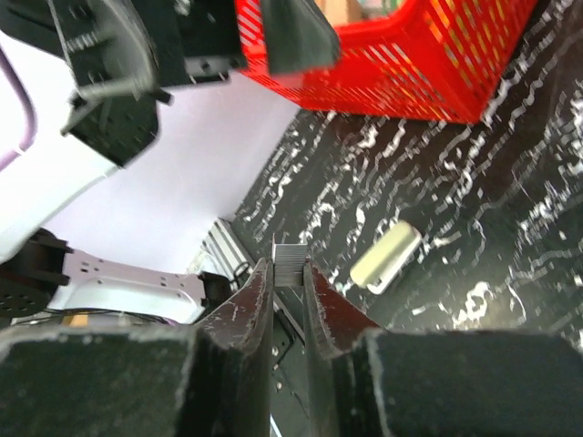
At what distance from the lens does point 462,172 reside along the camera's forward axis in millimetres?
473

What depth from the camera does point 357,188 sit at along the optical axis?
0.59m

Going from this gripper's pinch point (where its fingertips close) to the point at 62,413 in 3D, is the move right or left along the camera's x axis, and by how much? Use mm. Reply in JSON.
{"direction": "left", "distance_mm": 18}

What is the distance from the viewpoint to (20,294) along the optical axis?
1.223 ft

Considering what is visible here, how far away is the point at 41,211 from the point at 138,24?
27.0 centimetres

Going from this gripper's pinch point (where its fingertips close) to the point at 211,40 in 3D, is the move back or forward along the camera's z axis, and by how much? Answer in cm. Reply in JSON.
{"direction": "forward", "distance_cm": 7.5}

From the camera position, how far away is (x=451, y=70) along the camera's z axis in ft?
1.24

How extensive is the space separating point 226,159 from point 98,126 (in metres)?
0.53

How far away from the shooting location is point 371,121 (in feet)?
2.03

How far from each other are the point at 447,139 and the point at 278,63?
0.37 meters

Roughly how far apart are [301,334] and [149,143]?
39.8cm

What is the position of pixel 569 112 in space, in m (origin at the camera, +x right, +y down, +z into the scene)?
(0.314, -0.126, 0.403)

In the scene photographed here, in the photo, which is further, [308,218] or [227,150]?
[227,150]

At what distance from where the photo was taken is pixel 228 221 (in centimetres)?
88.3

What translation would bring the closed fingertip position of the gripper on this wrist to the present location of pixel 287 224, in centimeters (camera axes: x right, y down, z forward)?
(-1.3, -1.5, 54.5)

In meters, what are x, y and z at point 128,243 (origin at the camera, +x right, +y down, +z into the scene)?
(-0.376, 0.048, 0.803)

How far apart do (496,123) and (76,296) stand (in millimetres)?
566

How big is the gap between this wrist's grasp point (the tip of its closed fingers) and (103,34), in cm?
14.0

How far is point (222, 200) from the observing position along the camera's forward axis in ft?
2.83

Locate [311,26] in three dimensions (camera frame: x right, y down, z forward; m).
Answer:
(0.009, -0.099, 0.178)

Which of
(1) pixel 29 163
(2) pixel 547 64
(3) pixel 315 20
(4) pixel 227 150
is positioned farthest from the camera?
(4) pixel 227 150

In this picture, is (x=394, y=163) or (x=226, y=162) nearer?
(x=394, y=163)

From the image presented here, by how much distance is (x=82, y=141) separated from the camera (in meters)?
0.29

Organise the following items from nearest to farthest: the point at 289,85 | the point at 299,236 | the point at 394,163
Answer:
the point at 394,163 < the point at 289,85 < the point at 299,236

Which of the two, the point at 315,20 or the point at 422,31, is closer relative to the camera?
the point at 315,20

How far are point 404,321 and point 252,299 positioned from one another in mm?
412

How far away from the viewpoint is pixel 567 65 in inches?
16.53
